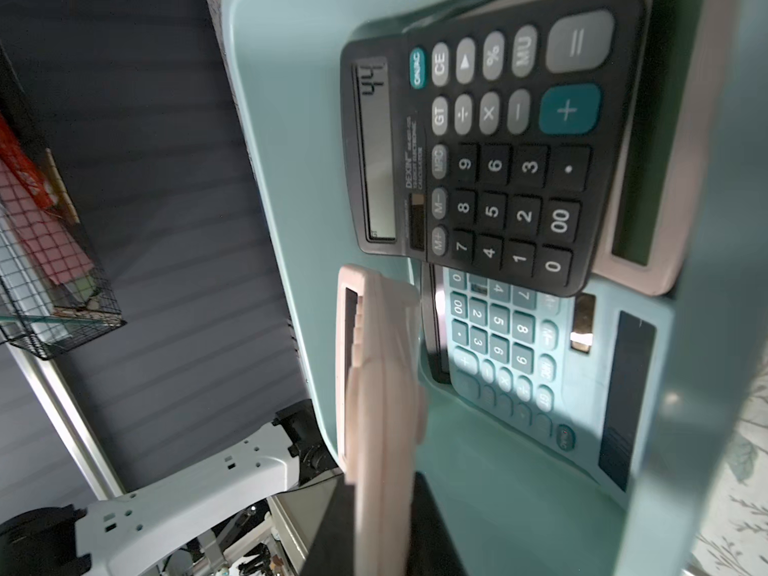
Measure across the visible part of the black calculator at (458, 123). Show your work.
True span: about 14.9 cm
Endpoints: (341, 103), (619, 151)
Apparent span = sqrt((619 - 341)^2 + (151 - 103)^2) = 282 px
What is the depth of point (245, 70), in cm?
18.0
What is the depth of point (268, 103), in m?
0.189
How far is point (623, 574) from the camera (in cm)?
9.8
